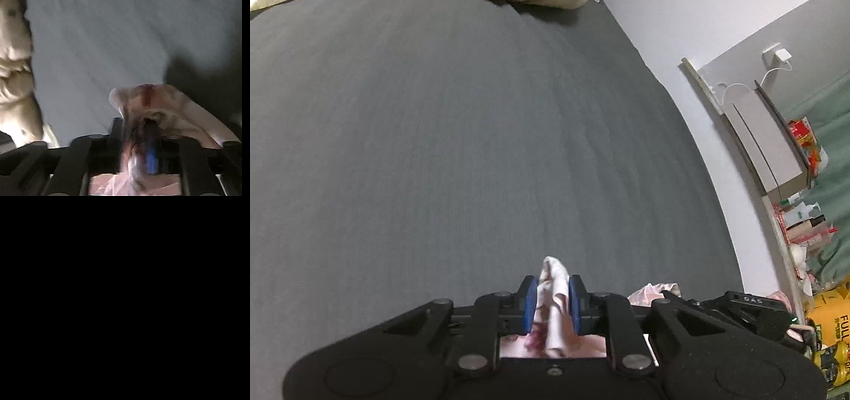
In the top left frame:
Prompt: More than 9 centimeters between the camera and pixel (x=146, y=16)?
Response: yes

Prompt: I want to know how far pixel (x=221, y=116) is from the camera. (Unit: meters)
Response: ~0.136 meters

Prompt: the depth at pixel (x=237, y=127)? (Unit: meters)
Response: ~0.130 meters

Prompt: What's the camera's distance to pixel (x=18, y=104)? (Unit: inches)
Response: ~31.8 inches

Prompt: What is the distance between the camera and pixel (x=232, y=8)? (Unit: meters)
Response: ~0.111 meters

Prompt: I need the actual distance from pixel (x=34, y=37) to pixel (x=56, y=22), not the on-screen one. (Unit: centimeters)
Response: ~21.7 centimeters

